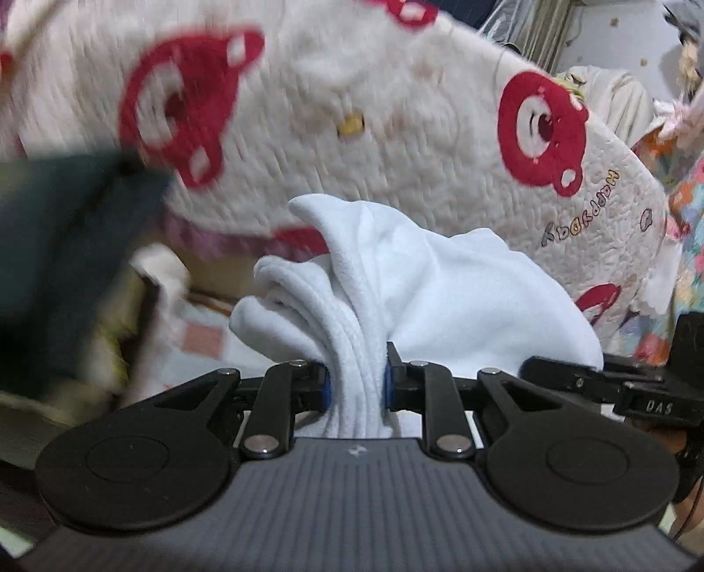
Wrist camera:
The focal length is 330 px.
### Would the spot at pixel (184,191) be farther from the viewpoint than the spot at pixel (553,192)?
nope

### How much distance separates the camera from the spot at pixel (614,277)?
60.1 cm

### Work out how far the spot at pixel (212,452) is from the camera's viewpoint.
5.5 cm

